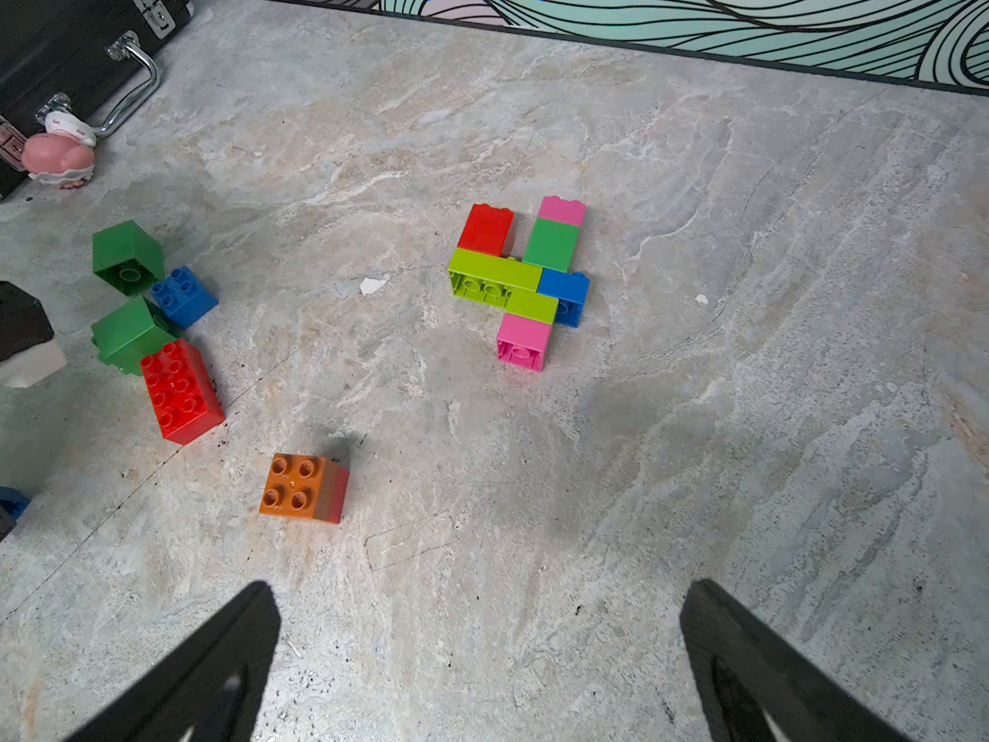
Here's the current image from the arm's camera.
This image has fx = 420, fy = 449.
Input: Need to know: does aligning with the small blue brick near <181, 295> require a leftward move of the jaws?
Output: yes
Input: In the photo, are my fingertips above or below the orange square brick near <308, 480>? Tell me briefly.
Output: In the photo, the fingertips are below the orange square brick near <308, 480>.
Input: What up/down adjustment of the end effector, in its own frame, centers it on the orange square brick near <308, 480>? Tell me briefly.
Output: Go 6.9 cm down.
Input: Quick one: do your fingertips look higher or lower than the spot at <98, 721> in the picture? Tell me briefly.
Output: The fingertips are higher in the picture.
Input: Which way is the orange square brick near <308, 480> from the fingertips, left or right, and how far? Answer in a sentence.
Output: The side offset from the fingertips to the orange square brick near <308, 480> works out to 9.1 cm to the left.
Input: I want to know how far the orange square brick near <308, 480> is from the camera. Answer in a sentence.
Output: The distance between the lens and the orange square brick near <308, 480> is 23.2 cm.
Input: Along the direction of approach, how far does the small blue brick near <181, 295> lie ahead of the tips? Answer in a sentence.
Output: The approach depth from the fingertips to the small blue brick near <181, 295> is about 24.1 cm.
